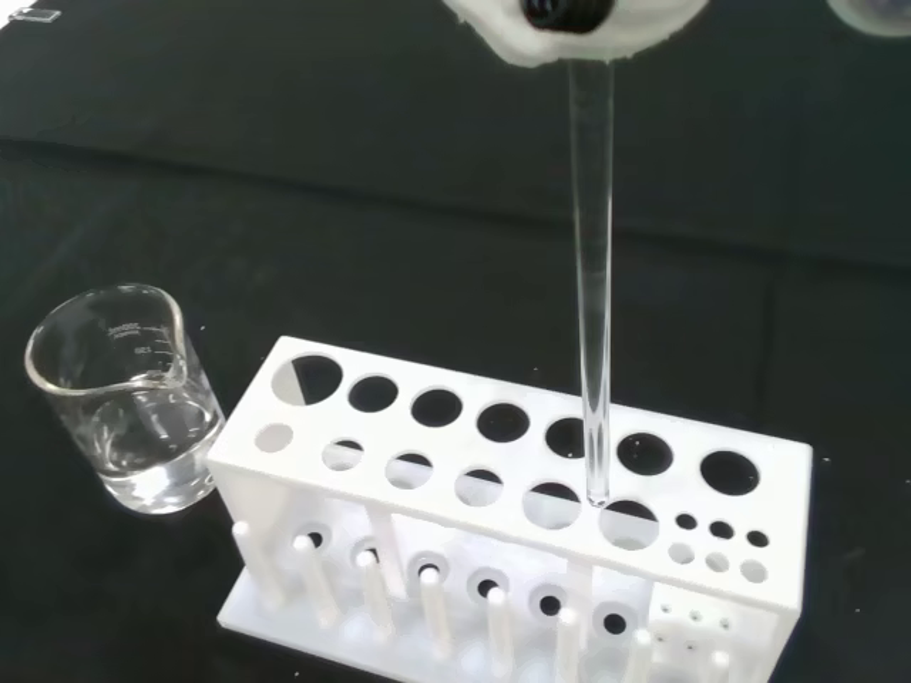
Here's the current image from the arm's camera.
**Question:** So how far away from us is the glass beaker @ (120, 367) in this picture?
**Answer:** Approximately 17.3 in.

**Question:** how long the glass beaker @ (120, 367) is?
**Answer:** Approximately 4.5 in.

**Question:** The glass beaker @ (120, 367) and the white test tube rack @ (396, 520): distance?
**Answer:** Approximately 6.3 in.

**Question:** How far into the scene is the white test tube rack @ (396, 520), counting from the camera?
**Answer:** Approximately 16.6 in.

